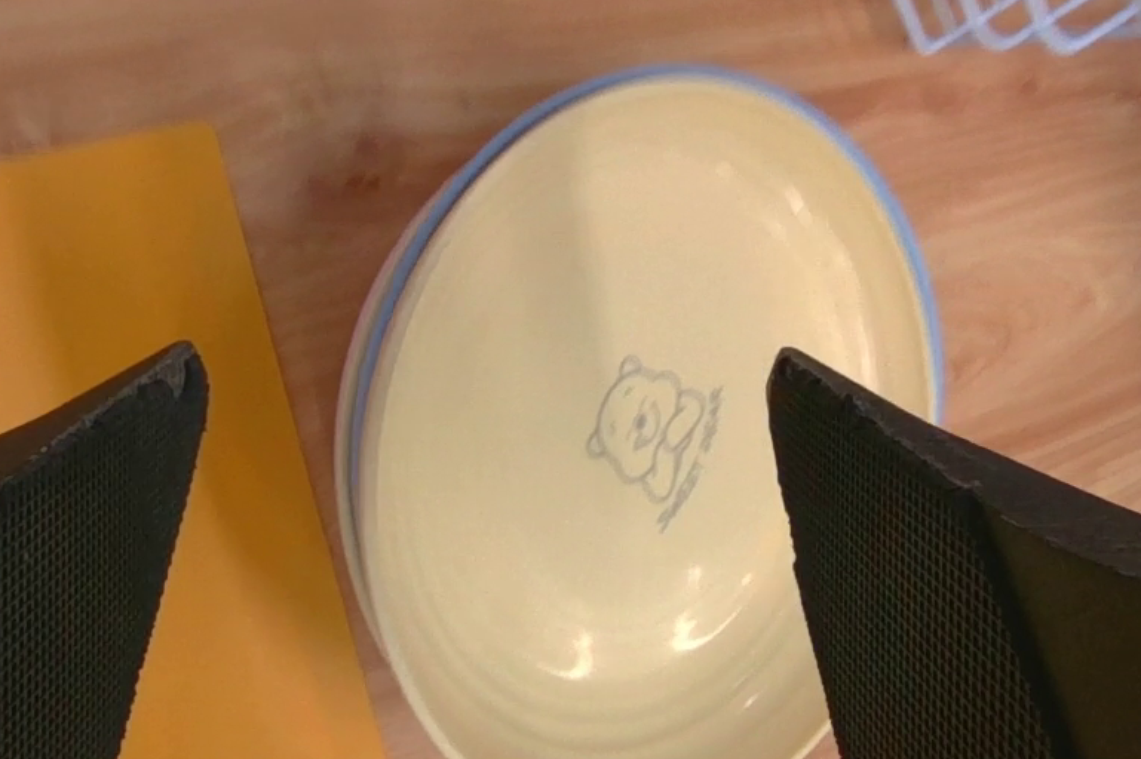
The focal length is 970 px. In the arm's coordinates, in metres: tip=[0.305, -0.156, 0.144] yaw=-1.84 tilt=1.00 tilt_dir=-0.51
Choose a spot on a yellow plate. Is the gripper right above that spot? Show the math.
Yellow plate: at (643, 438)
Where the gripper would land: (318, 346)
Offset right in the image ≈ 0.102 m
Offset up in the image ≈ -0.029 m
Image right, in the arm's axes = (cos(yaw), sin(yaw)) = (cos(-1.84), sin(-1.84)) = (-0.266, -0.964)
Image up, in the arm's axes = (-sin(yaw), cos(yaw)) = (0.964, -0.266)
Move = offset right × image right + offset up × image up = 0.102 × (-0.266, -0.964) + (-0.029) × (0.964, -0.266) = (-0.055, -0.091) m
New position = tip + move = (0.305, -0.156) + (-0.055, -0.091) = (0.250, -0.247) m
Length of the move = √((-0.055)² + (-0.091)²) = 0.106 m
Lined up (within 0.02 m)? 0.106 ≥ 0.02, so no
